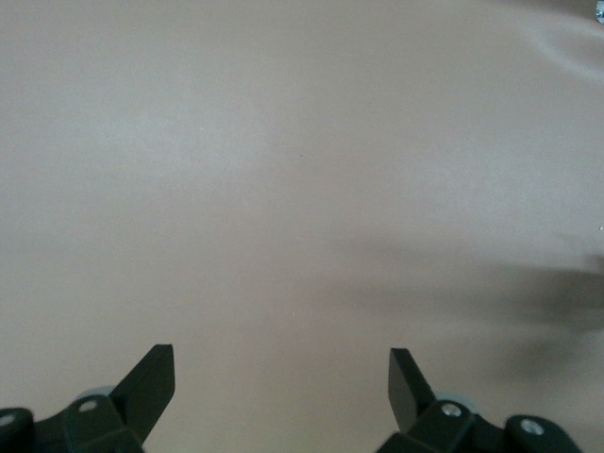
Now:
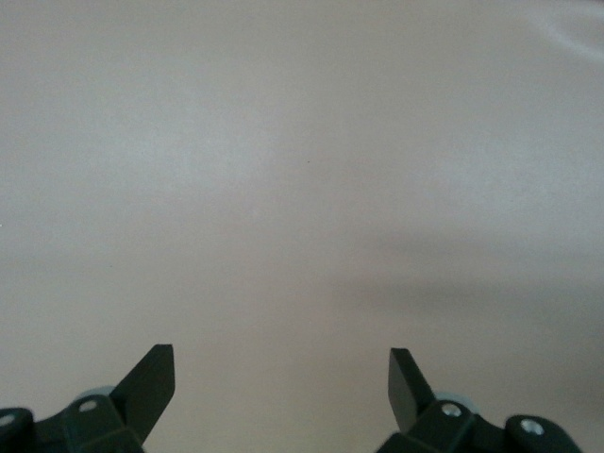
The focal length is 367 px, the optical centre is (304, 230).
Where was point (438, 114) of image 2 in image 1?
[429, 117]
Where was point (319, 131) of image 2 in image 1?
[313, 126]
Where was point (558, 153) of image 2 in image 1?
[540, 162]
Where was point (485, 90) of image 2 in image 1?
[476, 96]
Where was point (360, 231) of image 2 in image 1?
[348, 227]
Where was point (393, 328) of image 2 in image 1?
[374, 323]
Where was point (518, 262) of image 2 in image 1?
[497, 265]
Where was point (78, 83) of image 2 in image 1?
[69, 60]
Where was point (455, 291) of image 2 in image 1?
[436, 289]
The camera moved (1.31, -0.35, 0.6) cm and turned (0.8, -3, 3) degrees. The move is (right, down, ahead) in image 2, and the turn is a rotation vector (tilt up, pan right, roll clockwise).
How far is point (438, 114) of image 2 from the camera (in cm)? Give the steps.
Match in image 1: (429, 117)
Lens distortion: small
Corrected for the turn = (429, 117) rotated by (-0.8, 3, -3) degrees = (444, 114)
Disparity in x = 444 − 438 = 6 px, too small to triangulate
Depth by eye ≈ 59.7 cm
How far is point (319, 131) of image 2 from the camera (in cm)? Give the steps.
Match in image 1: (313, 126)
Lens distortion: small
Corrected for the turn = (313, 126) rotated by (-0.8, 3, -3) degrees = (327, 130)
Disparity in x = 327 − 319 = 8 px, too small to triangulate
Depth by eye ≈ 60.0 cm
